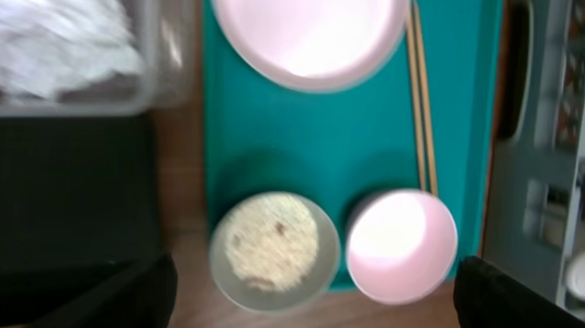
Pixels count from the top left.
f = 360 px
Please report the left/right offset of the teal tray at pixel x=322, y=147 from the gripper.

right: 0.005 meters

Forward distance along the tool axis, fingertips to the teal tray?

0.265 meters

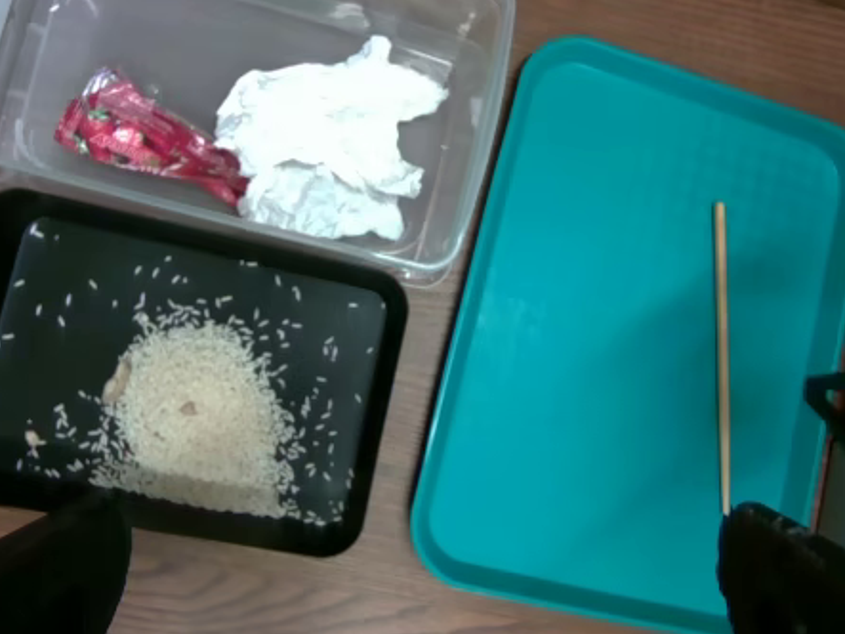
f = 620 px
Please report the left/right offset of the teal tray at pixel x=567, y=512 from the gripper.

right: 0.104 meters

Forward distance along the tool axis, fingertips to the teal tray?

0.274 meters

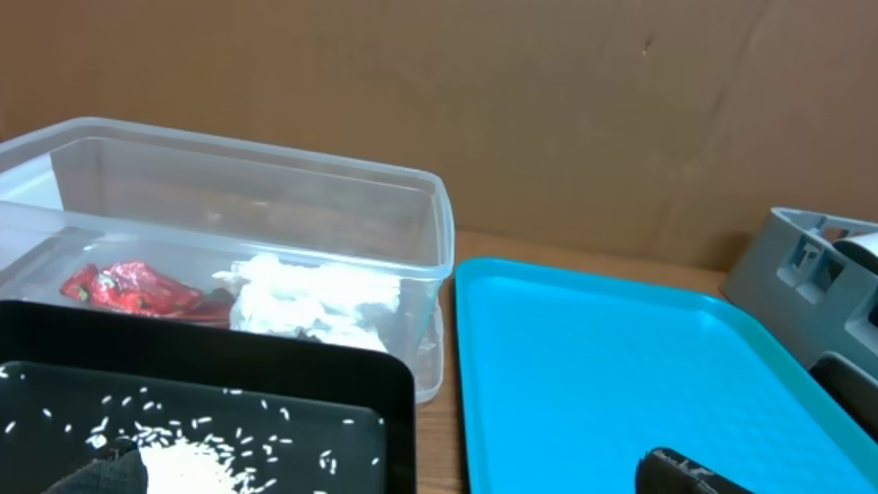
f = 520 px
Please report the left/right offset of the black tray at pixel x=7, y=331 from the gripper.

left: 0.238 meters

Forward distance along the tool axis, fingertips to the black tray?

0.198 meters

